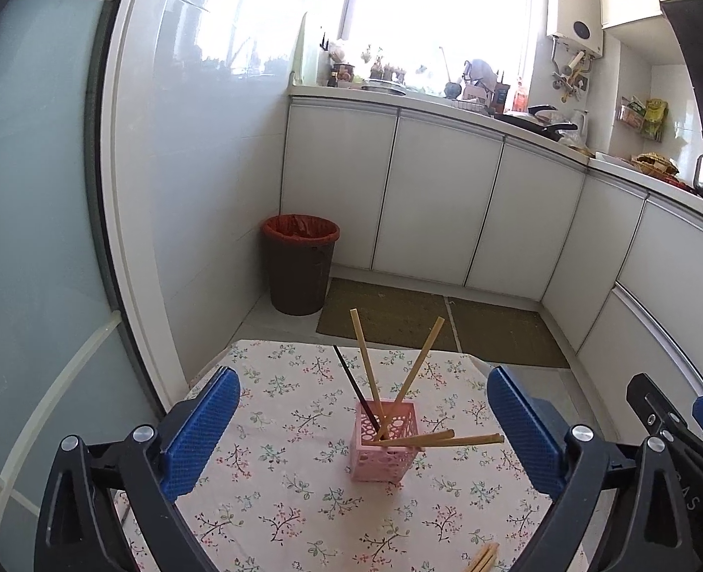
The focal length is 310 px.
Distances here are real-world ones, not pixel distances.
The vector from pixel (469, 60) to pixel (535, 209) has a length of 75 cm.
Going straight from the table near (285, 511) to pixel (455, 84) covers 181 cm.
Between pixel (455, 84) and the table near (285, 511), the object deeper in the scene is pixel (455, 84).
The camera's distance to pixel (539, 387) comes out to 86 cm.
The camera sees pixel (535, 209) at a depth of 103 cm.
